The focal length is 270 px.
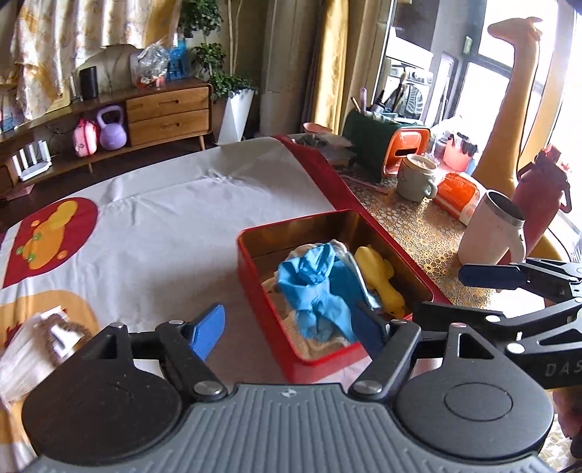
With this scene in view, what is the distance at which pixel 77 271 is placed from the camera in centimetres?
31.7

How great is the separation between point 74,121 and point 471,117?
352.4 centimetres

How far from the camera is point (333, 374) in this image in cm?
26.4

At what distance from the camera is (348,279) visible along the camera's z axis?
303 mm

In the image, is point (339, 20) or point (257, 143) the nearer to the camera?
point (257, 143)

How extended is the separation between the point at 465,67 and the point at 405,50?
118.2cm

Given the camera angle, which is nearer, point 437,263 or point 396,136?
point 437,263

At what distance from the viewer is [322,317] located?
0.27 m

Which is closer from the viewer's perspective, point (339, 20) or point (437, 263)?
point (437, 263)

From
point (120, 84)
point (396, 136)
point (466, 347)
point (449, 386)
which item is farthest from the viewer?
point (120, 84)

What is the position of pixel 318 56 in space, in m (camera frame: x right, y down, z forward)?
(0.182, -1.111, 1.353)

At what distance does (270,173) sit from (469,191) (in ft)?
1.46

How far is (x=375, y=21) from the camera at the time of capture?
3.901ft

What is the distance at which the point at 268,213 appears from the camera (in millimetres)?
463

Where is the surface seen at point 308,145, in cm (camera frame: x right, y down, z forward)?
(4.5, -20.8, 56.2)

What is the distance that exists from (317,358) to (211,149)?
1.744ft

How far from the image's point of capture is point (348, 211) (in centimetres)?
38.3

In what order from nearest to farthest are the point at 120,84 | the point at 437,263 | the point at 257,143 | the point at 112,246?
1. the point at 112,246
2. the point at 437,263
3. the point at 257,143
4. the point at 120,84

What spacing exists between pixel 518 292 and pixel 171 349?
0.57 m

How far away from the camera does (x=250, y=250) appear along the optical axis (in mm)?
353

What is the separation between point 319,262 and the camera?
1.001ft

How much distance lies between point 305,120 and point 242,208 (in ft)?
4.76

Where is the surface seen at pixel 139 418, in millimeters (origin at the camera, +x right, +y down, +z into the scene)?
(-32, 38, 43)
